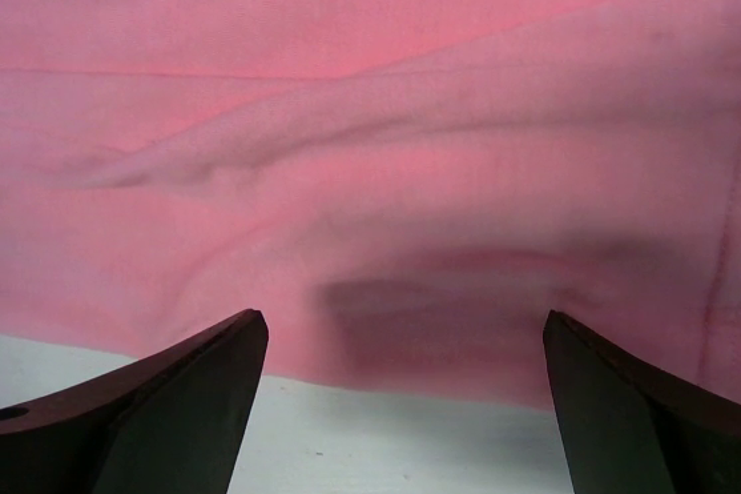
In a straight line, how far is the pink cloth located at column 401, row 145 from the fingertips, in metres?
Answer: 0.051
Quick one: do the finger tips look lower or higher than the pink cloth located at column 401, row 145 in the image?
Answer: lower
